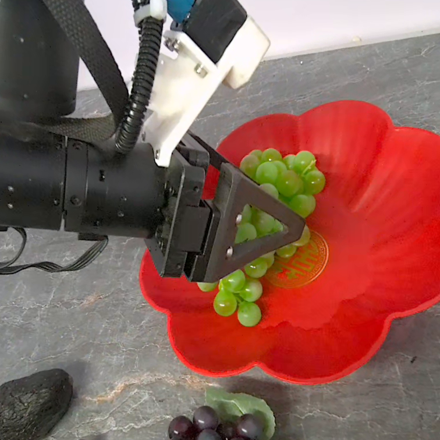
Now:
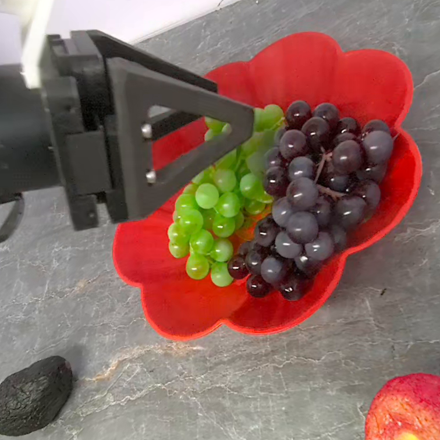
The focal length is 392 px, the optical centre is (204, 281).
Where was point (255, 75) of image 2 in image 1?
[301, 130]
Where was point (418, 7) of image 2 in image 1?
out of view
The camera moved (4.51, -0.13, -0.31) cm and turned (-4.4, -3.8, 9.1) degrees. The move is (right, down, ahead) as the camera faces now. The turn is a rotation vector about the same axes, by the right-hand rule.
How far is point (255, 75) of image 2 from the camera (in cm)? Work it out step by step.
Same point in image 1: (301, 130)
Lens distortion: small, but non-square pixels can throw off triangulation
Depth ≈ 35.2 cm
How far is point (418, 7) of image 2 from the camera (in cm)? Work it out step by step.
Same point in image 1: out of view, so can't triangulate
Depth ≈ 33.5 cm
